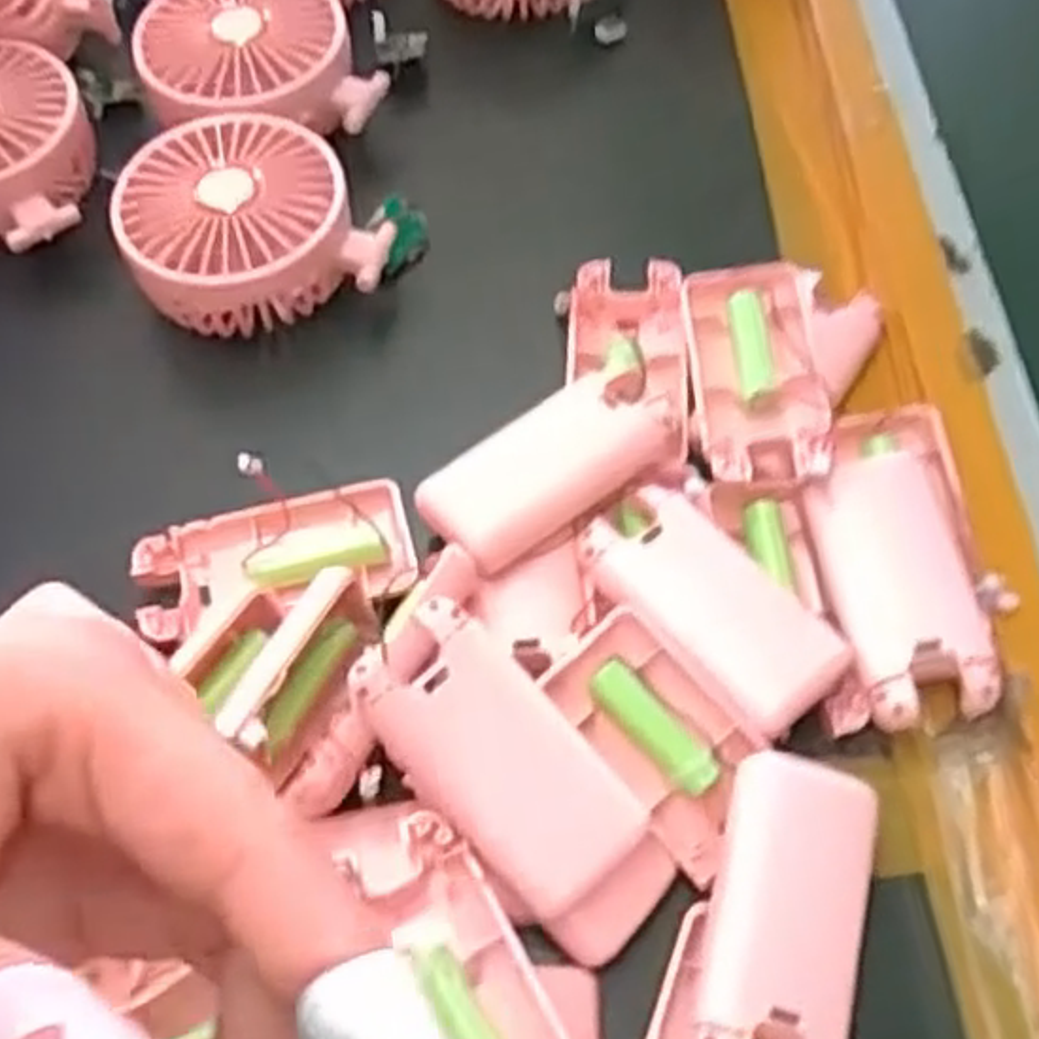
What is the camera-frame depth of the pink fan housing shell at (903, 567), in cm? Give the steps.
Edges: (878, 412), (966, 717)
Physical size parallel to the image plane ≈ 10.8 cm
Size in the image = √((966 - 878)² + (717 - 412)²) = 317 px
Focal length ≈ 1230 px
Distance from the camera = focal length · physical size / size in the image = 1230 · 10.8 / 317 = 41.9 cm
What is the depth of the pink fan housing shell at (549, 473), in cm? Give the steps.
Edges: (446, 541), (661, 399)
Physical size parallel to the image plane ≈ 9.0 cm
Size in the image = √((661 - 446)² + (541 - 399)²) = 258 px
Distance from the camera = focal length · physical size / size in the image = 1230 · 9.0 / 258 = 42.9 cm
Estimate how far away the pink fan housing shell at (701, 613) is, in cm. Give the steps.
Edges: (615, 512), (817, 703)
Physical size parallel to the image plane ≈ 9.2 cm
Size in the image = √((817 - 615)² + (703 - 512)²) = 278 px
Distance from the camera = focal length · physical size / size in the image = 1230 · 9.2 / 278 = 40.7 cm
